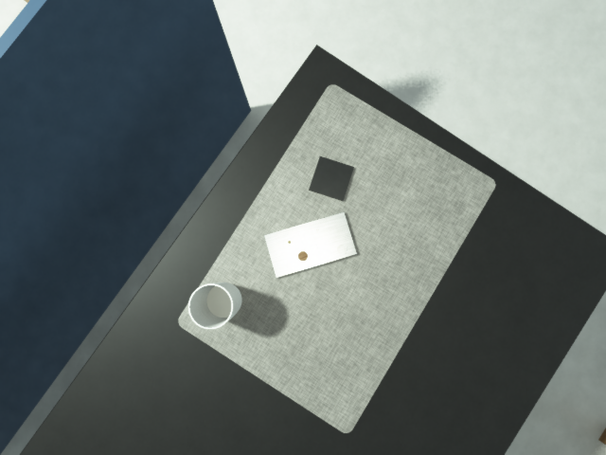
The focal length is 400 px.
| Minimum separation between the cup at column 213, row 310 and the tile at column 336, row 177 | 23 centimetres |
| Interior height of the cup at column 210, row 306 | 10 centimetres |
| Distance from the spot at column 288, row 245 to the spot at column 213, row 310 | 18 centimetres |
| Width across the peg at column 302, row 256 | 2 centimetres |
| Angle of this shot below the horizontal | 85 degrees |
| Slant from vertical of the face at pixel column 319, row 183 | 90 degrees |
